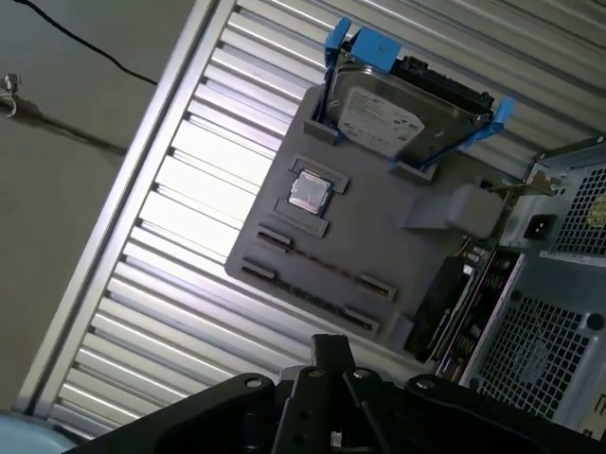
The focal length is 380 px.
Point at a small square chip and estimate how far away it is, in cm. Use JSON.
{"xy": [310, 191], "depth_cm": 35.6}
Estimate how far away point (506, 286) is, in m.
0.322
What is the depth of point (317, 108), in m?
0.333
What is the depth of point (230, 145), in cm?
37.4
